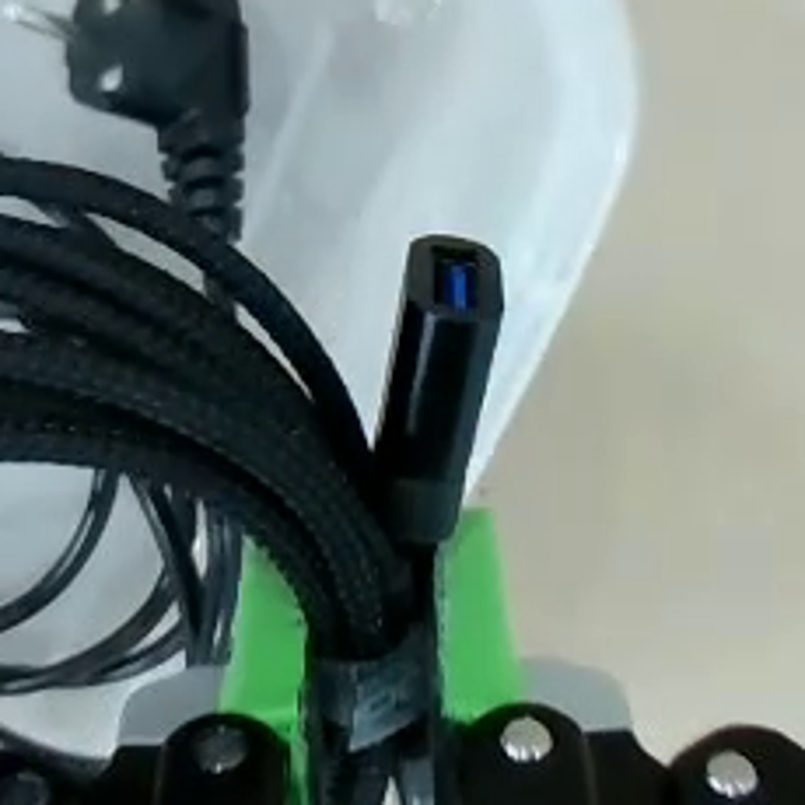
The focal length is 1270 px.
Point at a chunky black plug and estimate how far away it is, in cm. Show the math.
Location: (152, 36)
Endpoints: (128, 117), (240, 11)
Size in the image = √((240 − 128)² + (117 − 11)²) = 154 px
True size ≈ 3.1 cm
Distance = focal length × true size / size in the image = 1270 × 3.1 / 154 = 25.6 cm
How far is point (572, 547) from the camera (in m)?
0.34
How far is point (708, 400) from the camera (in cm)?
31.8
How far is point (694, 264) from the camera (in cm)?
30.6
